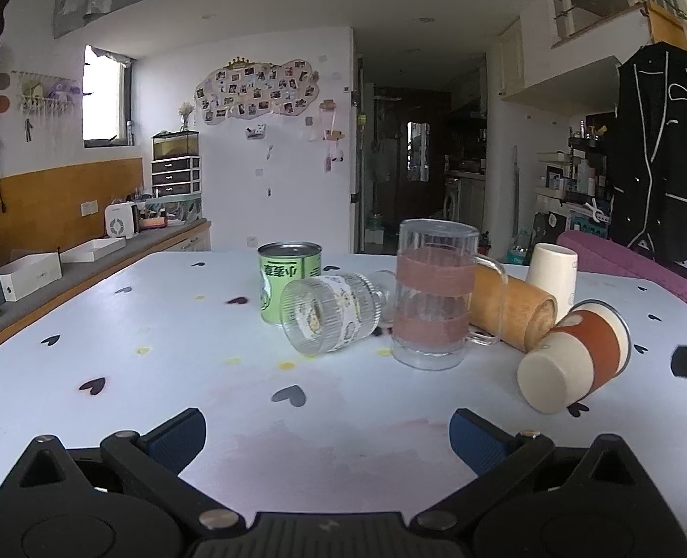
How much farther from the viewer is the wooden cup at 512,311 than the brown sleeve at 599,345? ~97 mm.
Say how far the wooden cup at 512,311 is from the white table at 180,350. ~336 mm.
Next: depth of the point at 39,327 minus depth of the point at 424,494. ~196 mm.
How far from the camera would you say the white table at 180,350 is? ~344 mm.
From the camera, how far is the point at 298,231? ~2626 mm.
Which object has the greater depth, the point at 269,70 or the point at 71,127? The point at 269,70.
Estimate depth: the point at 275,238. ~2661 mm.
